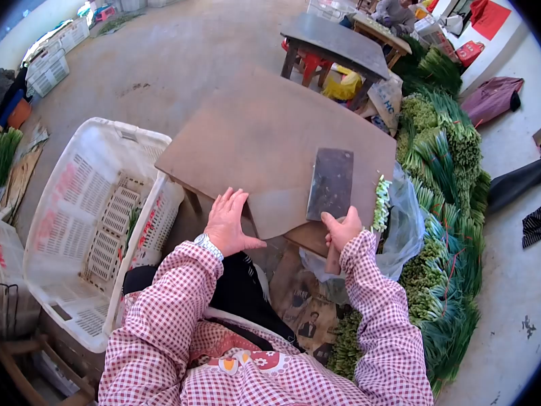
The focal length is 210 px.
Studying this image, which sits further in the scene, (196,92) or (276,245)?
(196,92)

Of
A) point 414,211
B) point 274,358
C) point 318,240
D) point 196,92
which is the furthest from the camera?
point 196,92

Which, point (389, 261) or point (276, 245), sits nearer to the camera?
point (389, 261)

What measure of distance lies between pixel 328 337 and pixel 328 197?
67.9 centimetres

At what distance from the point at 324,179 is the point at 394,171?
0.494 metres

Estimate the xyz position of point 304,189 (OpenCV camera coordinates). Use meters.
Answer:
(0.080, -0.032, 0.479)

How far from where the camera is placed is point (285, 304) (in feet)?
2.522

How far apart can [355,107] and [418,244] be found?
0.849 metres

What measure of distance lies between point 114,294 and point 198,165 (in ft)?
1.301

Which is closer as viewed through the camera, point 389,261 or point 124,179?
point 389,261

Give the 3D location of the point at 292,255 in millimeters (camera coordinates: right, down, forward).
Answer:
(94, 217, 843)

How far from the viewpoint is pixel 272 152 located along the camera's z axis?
496mm

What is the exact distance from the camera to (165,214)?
640 mm

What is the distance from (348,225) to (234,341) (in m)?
0.309

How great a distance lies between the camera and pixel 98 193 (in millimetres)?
707

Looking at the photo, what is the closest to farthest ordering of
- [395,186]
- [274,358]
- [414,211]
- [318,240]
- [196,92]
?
[274,358]
[318,240]
[414,211]
[395,186]
[196,92]

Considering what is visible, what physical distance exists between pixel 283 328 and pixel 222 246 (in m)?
0.227

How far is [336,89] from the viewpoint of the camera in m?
1.118

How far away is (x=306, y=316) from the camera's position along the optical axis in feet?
2.504

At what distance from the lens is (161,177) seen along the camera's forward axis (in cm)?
48.8

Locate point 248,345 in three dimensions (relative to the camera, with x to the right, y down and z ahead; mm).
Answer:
(-38, 258, 310)

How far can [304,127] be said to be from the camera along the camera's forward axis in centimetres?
54.2

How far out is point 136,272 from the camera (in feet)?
1.286
